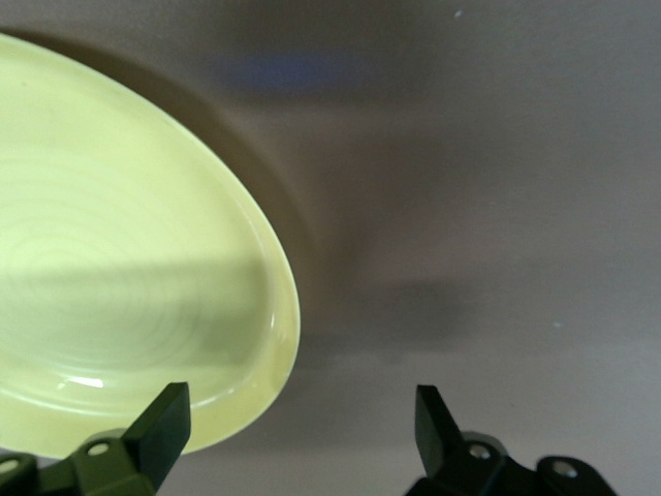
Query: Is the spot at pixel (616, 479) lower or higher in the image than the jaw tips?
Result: lower
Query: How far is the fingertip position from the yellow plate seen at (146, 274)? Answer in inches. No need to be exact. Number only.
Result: 3
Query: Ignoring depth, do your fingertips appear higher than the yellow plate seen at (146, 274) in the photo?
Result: no
